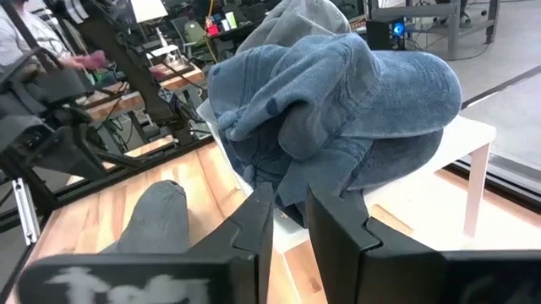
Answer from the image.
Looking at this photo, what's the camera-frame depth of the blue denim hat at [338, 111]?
170 millimetres
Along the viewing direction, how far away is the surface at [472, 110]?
2084 millimetres
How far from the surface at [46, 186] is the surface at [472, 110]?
2566 millimetres
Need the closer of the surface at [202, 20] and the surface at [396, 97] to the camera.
the surface at [396, 97]
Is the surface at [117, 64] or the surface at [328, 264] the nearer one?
the surface at [328, 264]
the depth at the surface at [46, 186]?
664 millimetres
